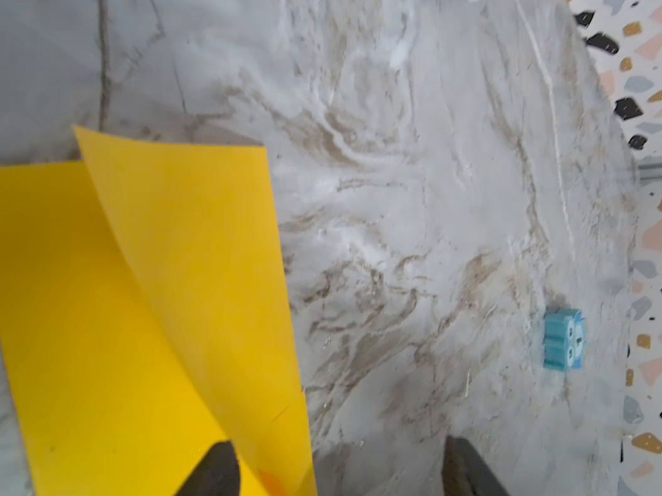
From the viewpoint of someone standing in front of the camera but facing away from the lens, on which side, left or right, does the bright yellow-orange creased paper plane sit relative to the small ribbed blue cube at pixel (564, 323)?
left
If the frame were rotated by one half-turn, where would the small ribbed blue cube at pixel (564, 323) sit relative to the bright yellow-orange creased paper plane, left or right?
left
